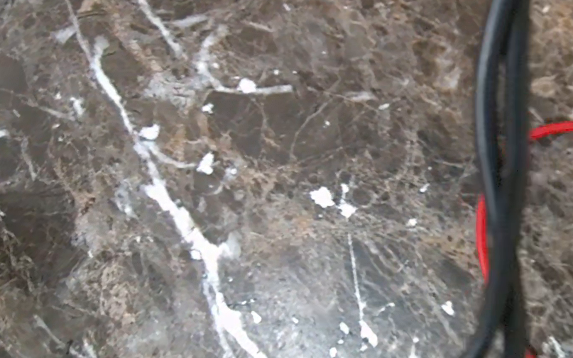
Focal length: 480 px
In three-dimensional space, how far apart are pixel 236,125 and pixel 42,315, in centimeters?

14.6

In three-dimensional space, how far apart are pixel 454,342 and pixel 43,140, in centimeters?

24.3

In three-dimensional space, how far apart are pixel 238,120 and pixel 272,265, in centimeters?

6.5

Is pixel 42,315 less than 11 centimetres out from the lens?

No

